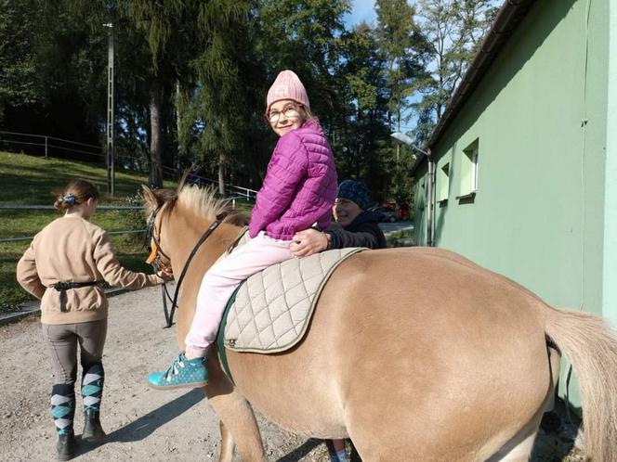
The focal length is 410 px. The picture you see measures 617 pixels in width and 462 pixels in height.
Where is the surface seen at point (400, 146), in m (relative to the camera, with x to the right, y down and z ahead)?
(9.23, -8.58, 41.41)

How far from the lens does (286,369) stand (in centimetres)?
189

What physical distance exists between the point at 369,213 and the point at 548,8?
3.01 meters

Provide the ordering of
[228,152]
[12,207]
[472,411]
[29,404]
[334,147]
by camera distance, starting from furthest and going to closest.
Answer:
[334,147], [228,152], [12,207], [29,404], [472,411]

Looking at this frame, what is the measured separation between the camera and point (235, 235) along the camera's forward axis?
2.88 m

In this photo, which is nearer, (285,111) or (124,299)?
(285,111)

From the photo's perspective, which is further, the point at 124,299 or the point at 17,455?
the point at 124,299

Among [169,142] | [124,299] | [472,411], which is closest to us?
[472,411]

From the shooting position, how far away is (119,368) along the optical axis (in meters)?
4.61

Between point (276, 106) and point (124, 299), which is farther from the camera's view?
point (124, 299)

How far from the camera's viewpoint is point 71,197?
3.10 meters

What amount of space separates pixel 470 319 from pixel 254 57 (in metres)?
14.8

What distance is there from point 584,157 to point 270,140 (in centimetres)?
2416

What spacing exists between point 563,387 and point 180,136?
26.4 m

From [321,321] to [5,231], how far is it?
11.0m

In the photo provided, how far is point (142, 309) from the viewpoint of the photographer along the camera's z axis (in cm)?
710

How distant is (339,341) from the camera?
1724 mm

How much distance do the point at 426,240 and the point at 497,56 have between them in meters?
8.56

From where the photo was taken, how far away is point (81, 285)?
10.1 ft

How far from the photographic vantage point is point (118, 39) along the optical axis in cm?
1279

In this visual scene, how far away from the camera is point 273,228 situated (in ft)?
7.02

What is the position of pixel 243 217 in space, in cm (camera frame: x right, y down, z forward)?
(-48, -10, 302)

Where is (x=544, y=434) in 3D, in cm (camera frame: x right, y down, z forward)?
(180, 155, 313)
